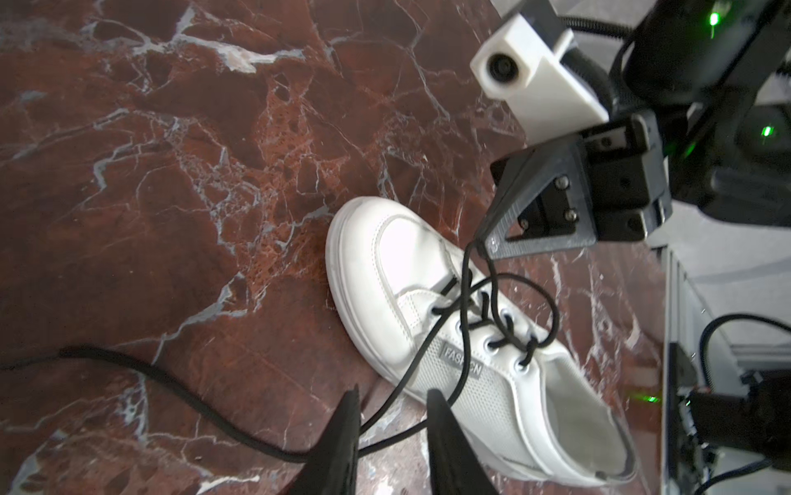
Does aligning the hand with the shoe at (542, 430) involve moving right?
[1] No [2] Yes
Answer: 2
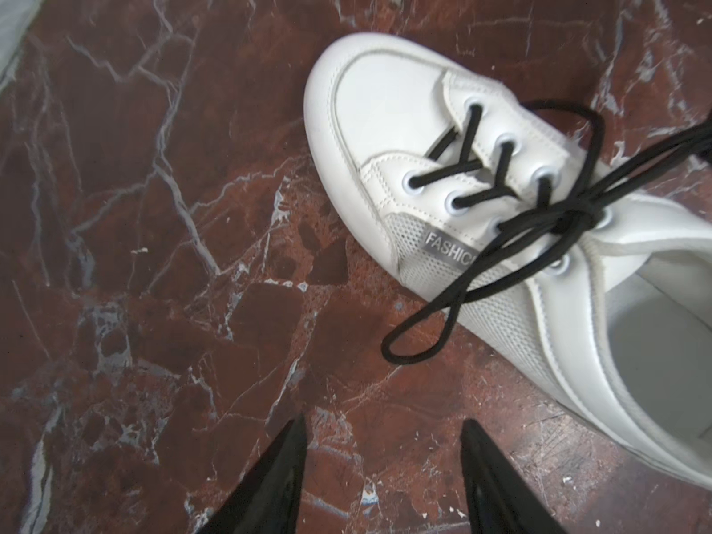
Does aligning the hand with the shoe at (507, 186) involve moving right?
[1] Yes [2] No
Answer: 1
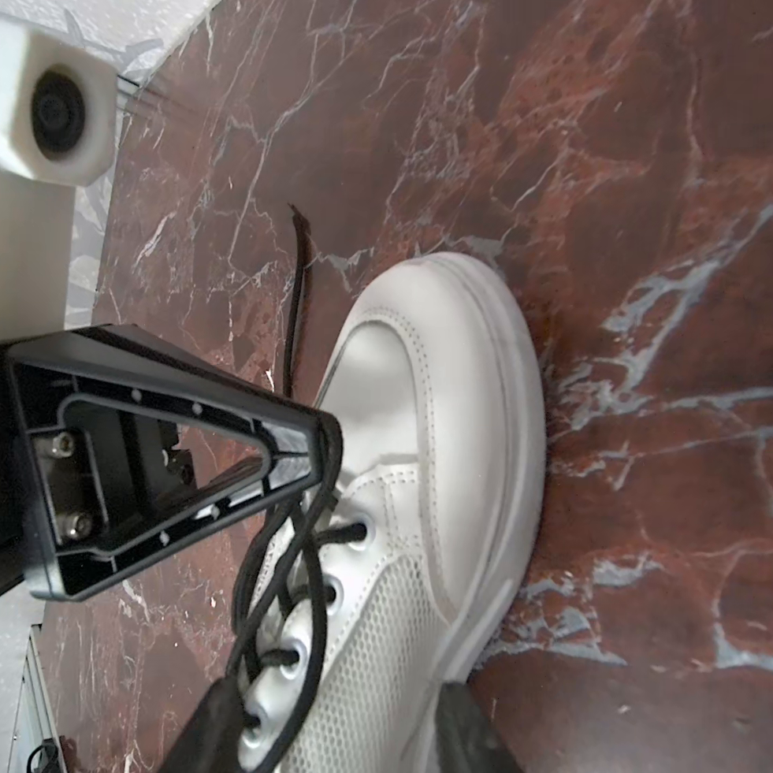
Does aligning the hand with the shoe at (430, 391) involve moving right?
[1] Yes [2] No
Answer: 1
